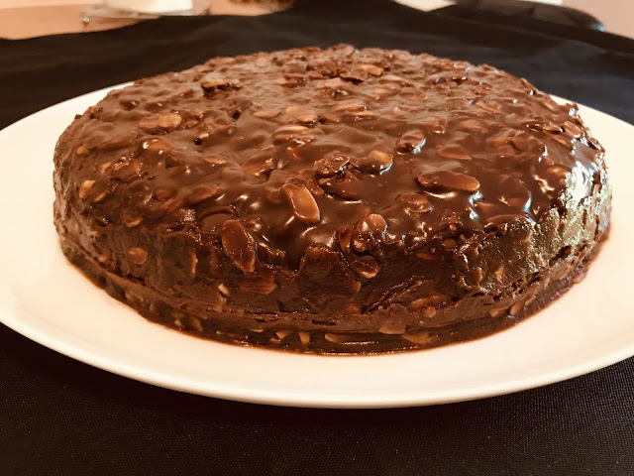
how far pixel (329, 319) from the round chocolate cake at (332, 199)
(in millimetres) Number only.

47

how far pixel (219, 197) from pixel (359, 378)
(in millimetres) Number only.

88

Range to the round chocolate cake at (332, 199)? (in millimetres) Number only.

345

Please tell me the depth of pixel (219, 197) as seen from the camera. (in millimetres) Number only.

346

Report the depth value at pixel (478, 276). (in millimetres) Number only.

348

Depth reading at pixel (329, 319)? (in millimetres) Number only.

350

